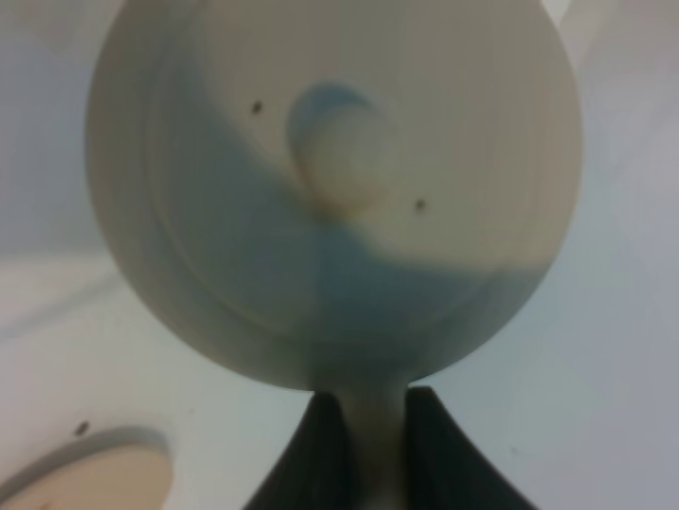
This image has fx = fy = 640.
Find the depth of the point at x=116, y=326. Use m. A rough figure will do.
0.25 m
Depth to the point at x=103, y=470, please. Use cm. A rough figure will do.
28 cm
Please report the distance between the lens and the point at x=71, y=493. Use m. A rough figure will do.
0.28 m
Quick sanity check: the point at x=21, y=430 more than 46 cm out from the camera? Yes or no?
no
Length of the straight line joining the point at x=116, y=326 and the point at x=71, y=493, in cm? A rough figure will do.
8 cm
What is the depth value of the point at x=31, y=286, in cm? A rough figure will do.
21 cm
